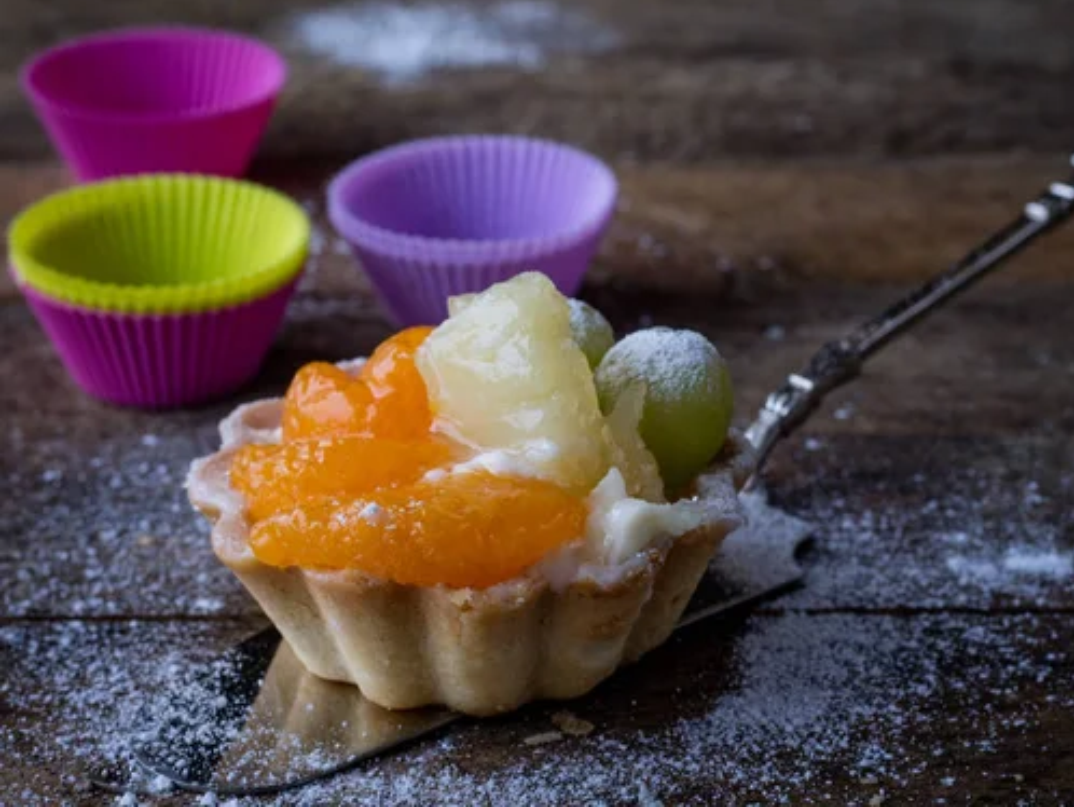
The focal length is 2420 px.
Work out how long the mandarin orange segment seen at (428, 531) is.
Looks like 48 millimeters.
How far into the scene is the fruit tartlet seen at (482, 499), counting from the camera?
About 350 millimeters.
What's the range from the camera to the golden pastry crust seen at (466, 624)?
Looks like 354 millimeters.
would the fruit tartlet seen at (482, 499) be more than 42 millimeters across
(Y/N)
Y.
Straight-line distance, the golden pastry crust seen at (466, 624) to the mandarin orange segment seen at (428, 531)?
It's about 16 millimeters.
